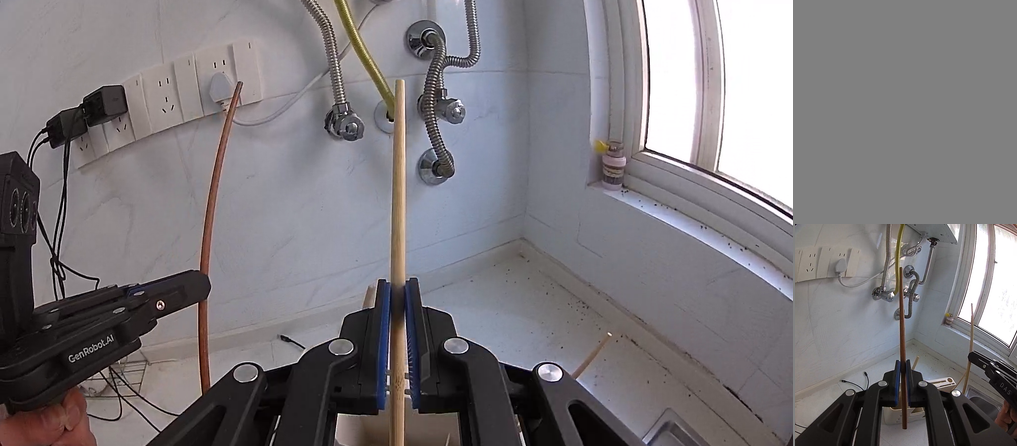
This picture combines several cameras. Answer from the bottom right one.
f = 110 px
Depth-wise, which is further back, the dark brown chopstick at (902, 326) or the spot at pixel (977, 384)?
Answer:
spot at pixel (977, 384)
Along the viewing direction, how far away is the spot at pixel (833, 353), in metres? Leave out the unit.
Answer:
0.307
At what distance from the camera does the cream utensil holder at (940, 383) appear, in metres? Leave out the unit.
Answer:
0.277
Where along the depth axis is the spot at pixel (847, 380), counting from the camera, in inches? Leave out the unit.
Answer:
14.8
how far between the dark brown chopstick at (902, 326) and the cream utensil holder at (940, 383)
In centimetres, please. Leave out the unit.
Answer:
23.7
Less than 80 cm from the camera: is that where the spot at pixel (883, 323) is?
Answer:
Yep.
